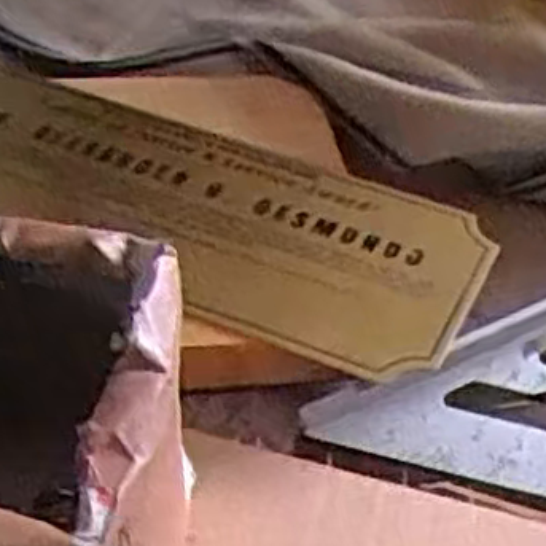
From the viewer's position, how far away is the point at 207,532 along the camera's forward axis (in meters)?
0.31

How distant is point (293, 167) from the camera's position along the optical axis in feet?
1.31

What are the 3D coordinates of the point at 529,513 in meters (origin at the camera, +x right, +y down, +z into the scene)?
(0.073, 0.069, 0.315)

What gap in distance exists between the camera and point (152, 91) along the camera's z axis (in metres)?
0.44

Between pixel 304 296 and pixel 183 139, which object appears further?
pixel 183 139

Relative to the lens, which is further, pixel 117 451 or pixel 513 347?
pixel 513 347

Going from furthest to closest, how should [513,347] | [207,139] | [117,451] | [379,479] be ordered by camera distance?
[207,139]
[513,347]
[379,479]
[117,451]

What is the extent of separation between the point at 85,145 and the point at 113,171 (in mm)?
19

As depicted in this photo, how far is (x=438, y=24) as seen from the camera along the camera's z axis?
0.50 metres

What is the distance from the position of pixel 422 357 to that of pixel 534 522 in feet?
0.19

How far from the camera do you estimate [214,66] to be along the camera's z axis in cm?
45.0

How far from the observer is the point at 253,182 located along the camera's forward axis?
15.43 inches

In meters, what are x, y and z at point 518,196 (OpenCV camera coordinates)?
(0.091, -0.028, 0.416)

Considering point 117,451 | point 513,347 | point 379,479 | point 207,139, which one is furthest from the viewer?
point 207,139

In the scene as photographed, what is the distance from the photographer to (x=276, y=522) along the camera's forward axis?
31.0cm

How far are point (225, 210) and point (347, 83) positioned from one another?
0.277 feet

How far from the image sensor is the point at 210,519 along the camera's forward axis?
1.013 ft

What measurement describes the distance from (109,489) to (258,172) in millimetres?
191

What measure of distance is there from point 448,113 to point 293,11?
0.423 feet

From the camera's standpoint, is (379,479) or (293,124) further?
(293,124)

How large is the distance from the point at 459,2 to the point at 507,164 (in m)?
0.13

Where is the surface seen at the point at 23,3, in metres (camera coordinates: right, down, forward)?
(-0.113, -0.122, 0.515)

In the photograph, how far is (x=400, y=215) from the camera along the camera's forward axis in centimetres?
38.1
